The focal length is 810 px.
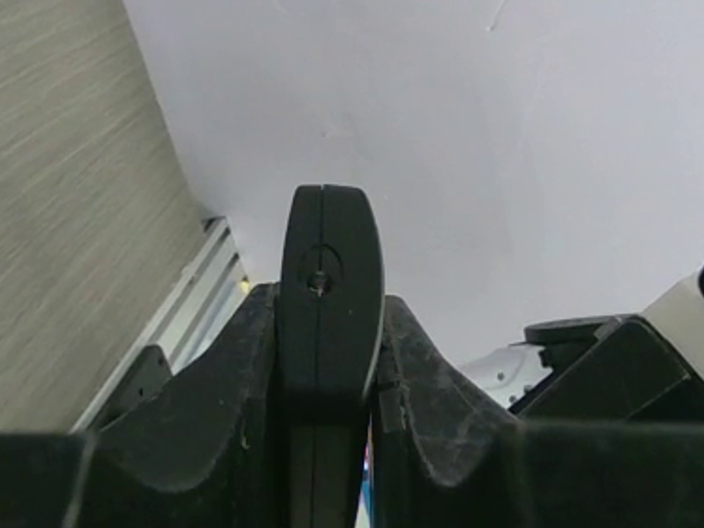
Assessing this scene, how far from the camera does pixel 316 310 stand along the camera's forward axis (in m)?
0.105

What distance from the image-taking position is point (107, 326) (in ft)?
2.017

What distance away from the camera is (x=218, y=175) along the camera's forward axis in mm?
804

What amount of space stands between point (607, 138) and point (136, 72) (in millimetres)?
429

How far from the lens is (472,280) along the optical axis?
826 millimetres

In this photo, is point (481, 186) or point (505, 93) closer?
point (505, 93)

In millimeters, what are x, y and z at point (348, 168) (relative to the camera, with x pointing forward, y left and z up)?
(782, 4, 93)

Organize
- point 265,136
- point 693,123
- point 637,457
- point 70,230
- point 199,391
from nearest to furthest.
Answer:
1. point 637,457
2. point 199,391
3. point 70,230
4. point 693,123
5. point 265,136

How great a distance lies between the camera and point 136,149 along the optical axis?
2.265 feet

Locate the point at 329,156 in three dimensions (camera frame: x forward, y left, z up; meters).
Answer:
(0.778, 0.022, 0.104)

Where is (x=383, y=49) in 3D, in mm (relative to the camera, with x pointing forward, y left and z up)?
(720, -29, 193)

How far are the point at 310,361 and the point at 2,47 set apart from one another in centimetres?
51.4

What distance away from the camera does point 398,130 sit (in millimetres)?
757

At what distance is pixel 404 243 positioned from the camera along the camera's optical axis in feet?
2.670

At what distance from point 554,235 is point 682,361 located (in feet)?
1.865

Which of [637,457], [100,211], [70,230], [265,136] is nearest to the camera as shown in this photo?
[637,457]

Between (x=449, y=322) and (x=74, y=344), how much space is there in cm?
40.9

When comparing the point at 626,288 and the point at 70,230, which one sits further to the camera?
the point at 626,288

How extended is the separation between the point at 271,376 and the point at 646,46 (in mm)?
675

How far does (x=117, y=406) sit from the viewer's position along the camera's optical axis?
59.9 centimetres

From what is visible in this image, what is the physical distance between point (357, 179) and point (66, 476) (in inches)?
29.78

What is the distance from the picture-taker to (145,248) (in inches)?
26.87

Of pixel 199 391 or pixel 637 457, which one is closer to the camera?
pixel 637 457
